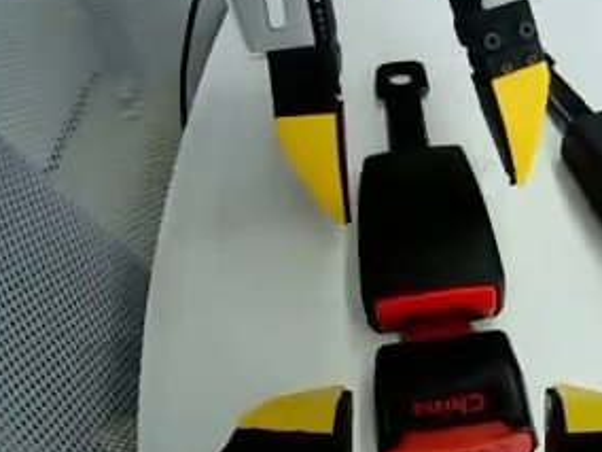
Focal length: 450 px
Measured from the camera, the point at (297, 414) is 99 millimeters away.
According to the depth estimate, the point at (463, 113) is 229 millimeters from the camera.
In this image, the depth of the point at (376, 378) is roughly 145 millimeters.
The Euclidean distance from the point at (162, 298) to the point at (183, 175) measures 76 millimeters.
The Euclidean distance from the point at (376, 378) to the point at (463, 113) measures 155 millimeters.
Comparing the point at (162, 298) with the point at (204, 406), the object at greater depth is the point at (162, 298).
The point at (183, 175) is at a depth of 255 millimeters.
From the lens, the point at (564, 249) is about 173 millimeters away.
